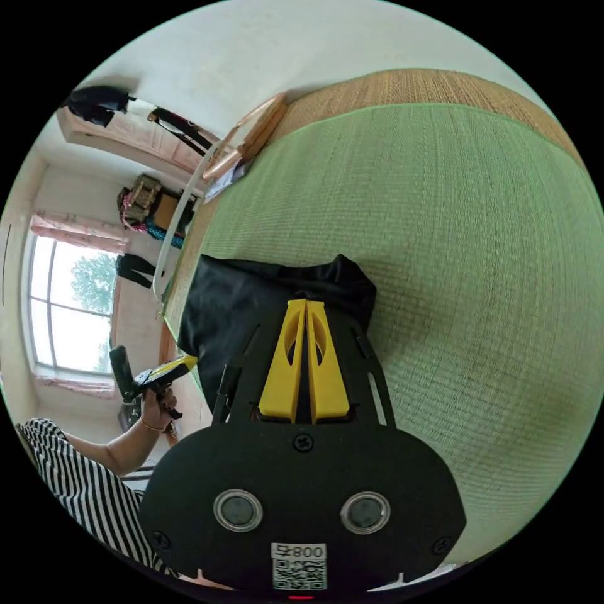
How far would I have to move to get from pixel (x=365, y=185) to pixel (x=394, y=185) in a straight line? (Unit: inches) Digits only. 2.3
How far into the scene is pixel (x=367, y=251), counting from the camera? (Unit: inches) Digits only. 10.5
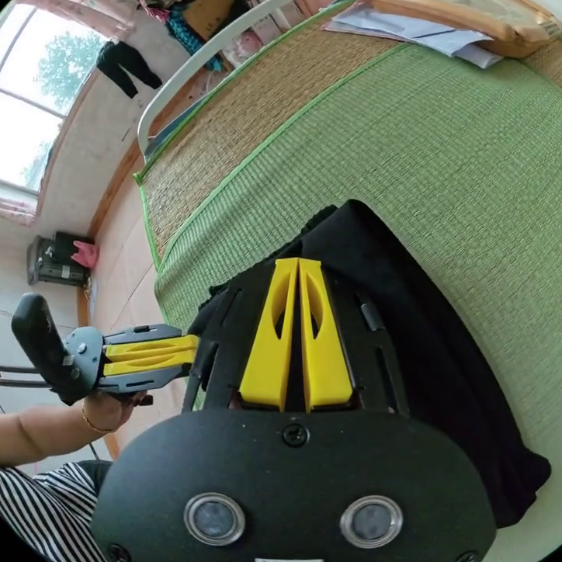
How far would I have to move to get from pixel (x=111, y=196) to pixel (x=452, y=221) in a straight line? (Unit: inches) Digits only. 183.6
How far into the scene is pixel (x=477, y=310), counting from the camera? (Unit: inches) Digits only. 7.7
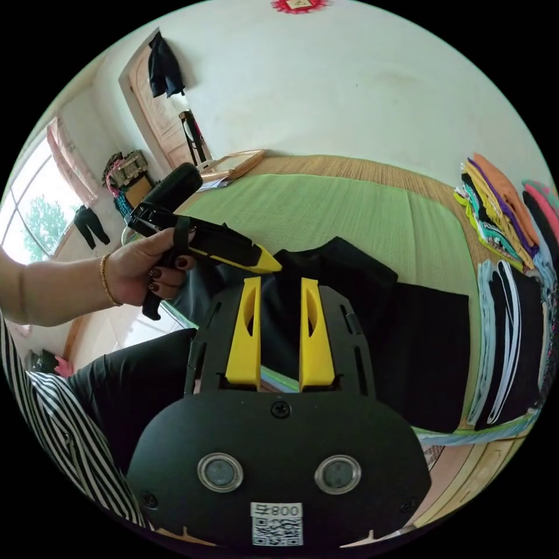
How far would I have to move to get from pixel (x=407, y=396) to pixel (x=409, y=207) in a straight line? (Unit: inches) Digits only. 30.7
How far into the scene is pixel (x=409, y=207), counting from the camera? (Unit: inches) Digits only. 23.4
